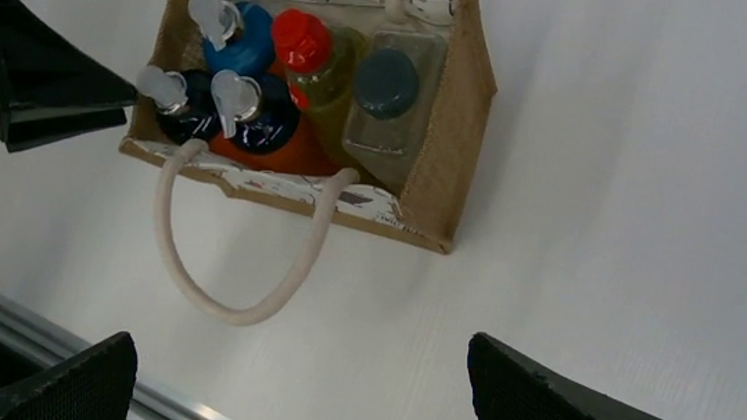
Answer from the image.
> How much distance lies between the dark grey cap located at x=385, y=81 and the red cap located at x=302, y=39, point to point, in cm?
~4.8 cm
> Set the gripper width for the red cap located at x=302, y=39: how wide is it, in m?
~0.034 m
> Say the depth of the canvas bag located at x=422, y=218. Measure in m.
~0.336 m
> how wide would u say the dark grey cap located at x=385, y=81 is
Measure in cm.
~3.4 cm
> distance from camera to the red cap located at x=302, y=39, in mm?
~281 mm
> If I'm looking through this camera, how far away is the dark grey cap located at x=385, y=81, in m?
~0.286 m
